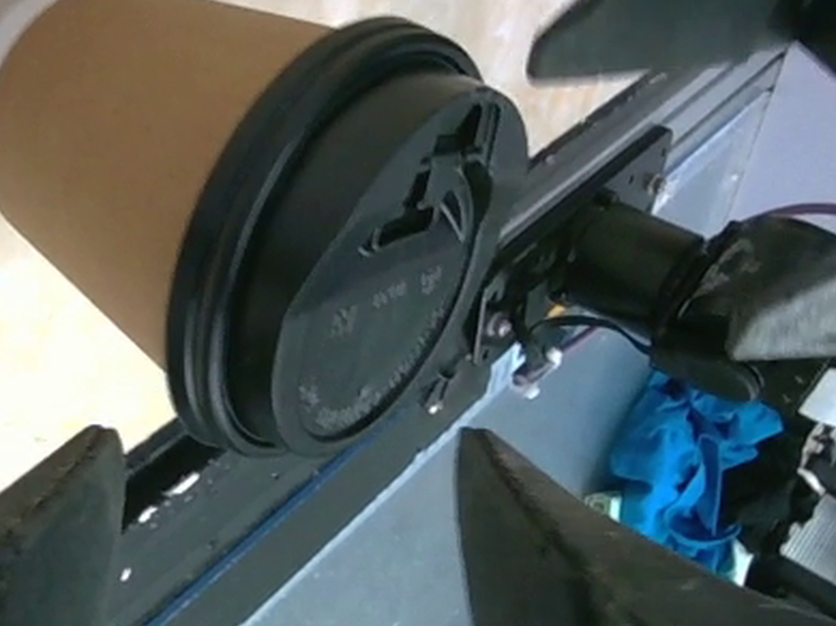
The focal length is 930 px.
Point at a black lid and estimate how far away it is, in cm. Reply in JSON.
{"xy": [341, 228], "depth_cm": 14.7}
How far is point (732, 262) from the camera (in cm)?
45.3
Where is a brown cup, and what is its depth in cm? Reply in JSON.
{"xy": [121, 73], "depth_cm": 17.4}
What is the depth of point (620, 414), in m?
0.82
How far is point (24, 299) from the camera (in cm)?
24.7
